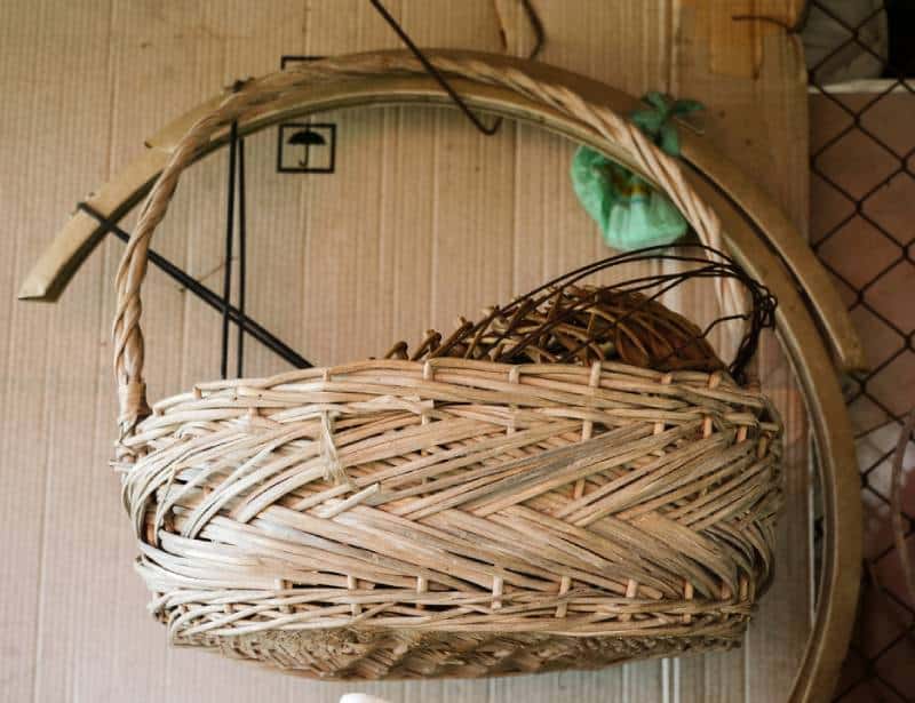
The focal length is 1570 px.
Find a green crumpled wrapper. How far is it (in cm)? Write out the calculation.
Position in the image: (629, 191)
Opposite edges: (614, 248), (659, 93)
Apparent size = √((659 − 614)² + (248 − 93)²) = 161 px
Physical size ≈ 10.4 cm
Depth = focal length × physical size / apparent size = 1570 × 10.4 / 161 = 101.4 cm
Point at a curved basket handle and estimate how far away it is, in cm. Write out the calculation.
Position in the image: (368, 68)
Opposite edges: (130, 237), (629, 122)
Apparent size = √((629 − 130)² + (237 − 122)²) = 512 px
Physical size ≈ 29.9 cm
Depth = focal length × physical size / apparent size = 1570 × 29.9 / 512 = 91.7 cm
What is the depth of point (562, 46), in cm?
105.9
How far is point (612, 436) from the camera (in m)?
0.751
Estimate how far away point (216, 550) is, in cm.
76.9
